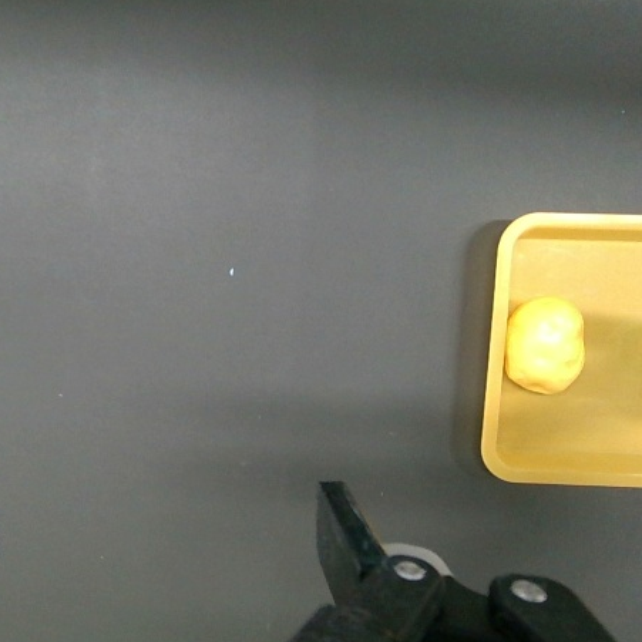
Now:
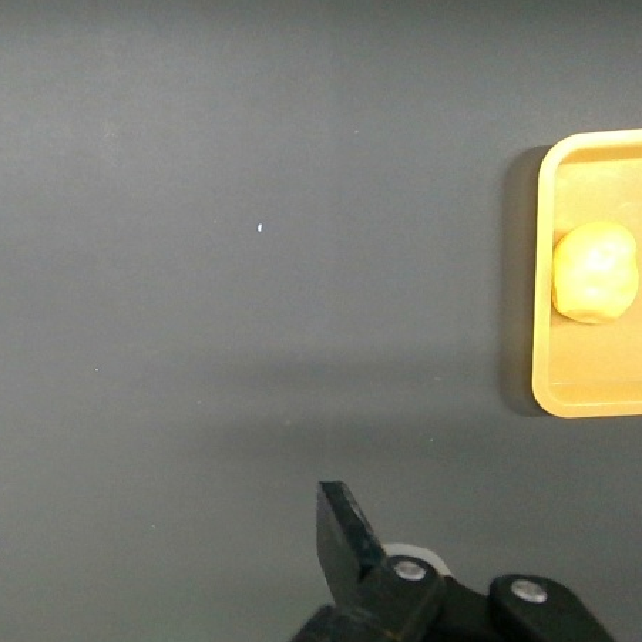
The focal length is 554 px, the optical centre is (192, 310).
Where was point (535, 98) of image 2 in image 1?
[500, 175]
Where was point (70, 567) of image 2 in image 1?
[14, 591]
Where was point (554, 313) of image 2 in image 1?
[505, 380]
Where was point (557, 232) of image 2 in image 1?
[512, 303]
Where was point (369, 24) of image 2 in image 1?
[350, 91]
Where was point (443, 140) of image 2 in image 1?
[412, 205]
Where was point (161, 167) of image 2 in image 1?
[142, 204]
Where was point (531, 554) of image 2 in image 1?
hidden
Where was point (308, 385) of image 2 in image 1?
[266, 428]
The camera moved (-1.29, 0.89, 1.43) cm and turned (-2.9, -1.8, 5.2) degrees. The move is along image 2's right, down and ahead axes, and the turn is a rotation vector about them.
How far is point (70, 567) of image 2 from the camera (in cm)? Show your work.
In image 1: (14, 591)
Lens distortion: small
Without the rotation = (14, 591) rotated by (2.9, 1.8, -5.2) degrees = (61, 568)
Parallax in x = 61 − 70 = -9 px, too small to triangulate
Depth by eye ≈ 60.5 cm
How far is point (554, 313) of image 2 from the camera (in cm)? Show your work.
In image 1: (505, 380)
Lens distortion: small
Without the rotation = (505, 380) rotated by (2.9, 1.8, -5.2) degrees = (531, 323)
Parallax in x = 531 − 554 = -23 px
Pixels from centre = 531 − 192 = 339 px
Depth = (focal length × move right − pixels from centre × move ahead) / parallax = (554 × (-1.29) − 339 × 1.43) / (-23) = (-714.66 − 484.77) / (-23) = -1199.43 / (-23) = 52.1 cm
